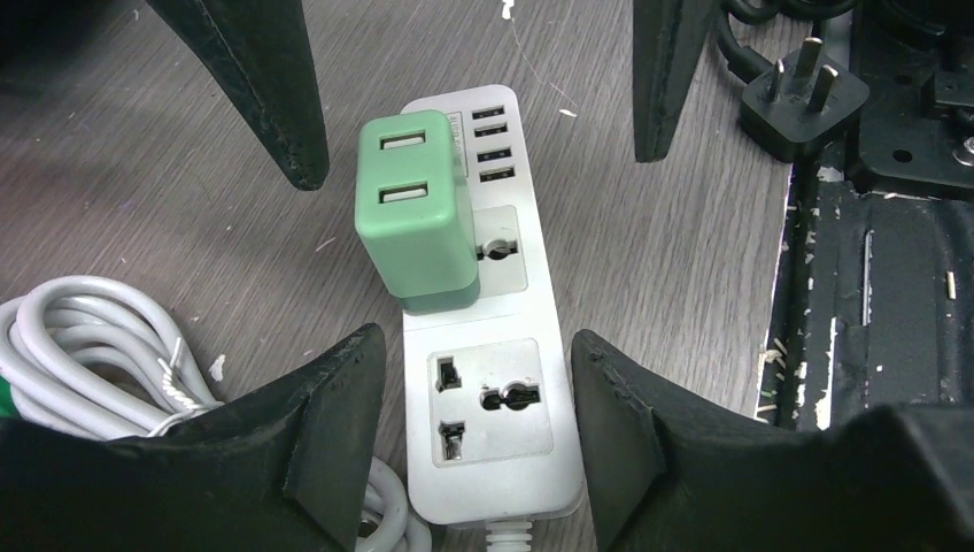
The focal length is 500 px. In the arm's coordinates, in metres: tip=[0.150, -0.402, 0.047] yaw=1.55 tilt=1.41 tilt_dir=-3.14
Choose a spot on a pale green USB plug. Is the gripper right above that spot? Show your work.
Pale green USB plug: at (414, 212)
Going straight down, the gripper lands at: (478, 339)
Error right in the image ~ -0.008 m
Error up in the image ~ 0.014 m
Image right, in the arm's axes = (cos(yaw), sin(yaw)) = (cos(1.55), sin(1.55)) = (0.021, 1.000)
Image up, in the arm's axes = (-sin(yaw), cos(yaw)) = (-1.000, 0.021)
Move = error right * image right + error up * image up = -0.008 * (0.021, 1.000) + 0.014 * (-1.000, 0.021) = (-0.014, -0.008) m
Goal = tip + move = (0.150, -0.402) + (-0.014, -0.008) = (0.136, -0.410) m
Length of the move = sqrt((-0.014)**2 + (-0.008)**2) = 0.016 m
Lined up (within 0.02 m)? 0.016 < 0.02, so yes
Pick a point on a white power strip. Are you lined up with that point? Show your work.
White power strip: at (492, 430)
Going straight down, the gripper lands at: (478, 339)
Error right in the image ~ 0.004 m
Error up in the image ~ -0.027 m
Image right, in the arm's axes = (cos(yaw), sin(yaw)) = (cos(1.55), sin(1.55)) = (0.021, 1.000)
Image up, in the arm's axes = (-sin(yaw), cos(yaw)) = (-1.000, 0.021)
Move = error right * image right + error up * image up = 0.004 * (0.021, 1.000) + (-0.027) * (-1.000, 0.021) = (0.027, 0.003) m
Goal = tip + move = (0.150, -0.402) + (0.027, 0.003) = (0.177, -0.399) m
Length of the move = sqrt(0.027**2 + 0.003**2) = 0.027 m
Lined up (within 0.02 m)? 0.027 >= 0.02, so no
